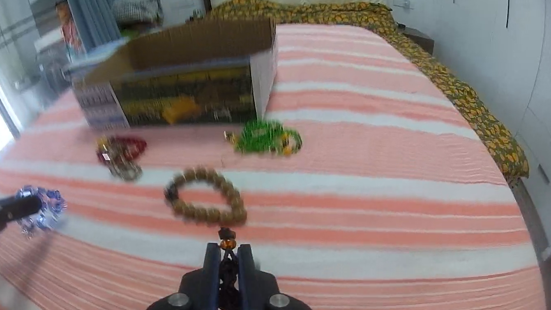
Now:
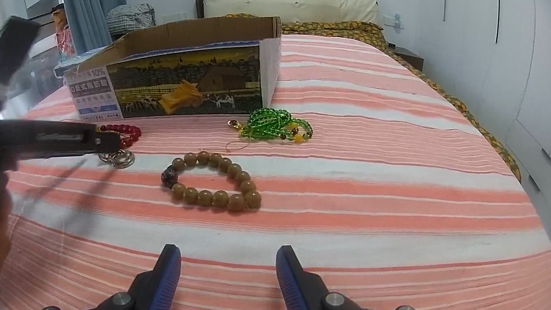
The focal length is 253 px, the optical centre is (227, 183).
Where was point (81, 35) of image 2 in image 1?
[87, 28]
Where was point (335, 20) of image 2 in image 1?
[343, 1]
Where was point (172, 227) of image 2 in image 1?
[174, 240]
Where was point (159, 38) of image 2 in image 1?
[161, 43]
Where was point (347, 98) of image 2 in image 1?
[342, 102]
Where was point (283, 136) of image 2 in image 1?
[273, 149]
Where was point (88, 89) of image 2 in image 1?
[95, 101]
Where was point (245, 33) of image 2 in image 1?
[244, 35]
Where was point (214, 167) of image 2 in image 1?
[209, 182]
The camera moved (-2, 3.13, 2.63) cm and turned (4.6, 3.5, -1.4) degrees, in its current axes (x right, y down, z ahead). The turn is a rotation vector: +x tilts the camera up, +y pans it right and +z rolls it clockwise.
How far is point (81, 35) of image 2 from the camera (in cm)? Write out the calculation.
Match in image 1: (87, 28)
Lens distortion: too large to triangulate
Depth: about 139.7 cm
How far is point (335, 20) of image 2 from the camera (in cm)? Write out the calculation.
Match in image 1: (343, 1)
Lens distortion: too large to triangulate
Depth: about 179.4 cm
